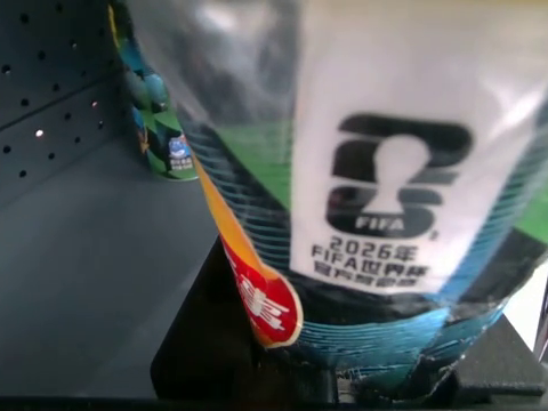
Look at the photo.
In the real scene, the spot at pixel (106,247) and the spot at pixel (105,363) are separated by 8.5 centimetres, point to point.
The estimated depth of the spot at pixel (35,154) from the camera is 29.7 centimetres.
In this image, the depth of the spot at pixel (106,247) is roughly 27.4 centimetres.
